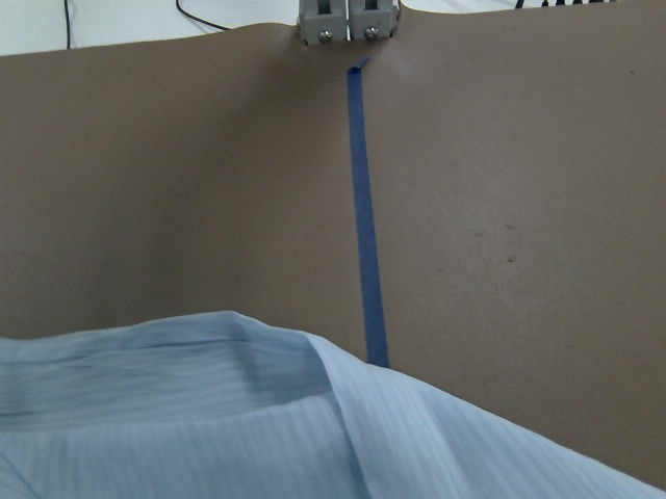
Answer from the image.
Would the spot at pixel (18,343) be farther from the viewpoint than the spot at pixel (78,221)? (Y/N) N
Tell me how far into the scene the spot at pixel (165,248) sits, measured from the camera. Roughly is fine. 0.27 m
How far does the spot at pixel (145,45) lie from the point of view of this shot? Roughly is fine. 0.37 m
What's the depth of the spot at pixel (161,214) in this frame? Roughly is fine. 0.28 m
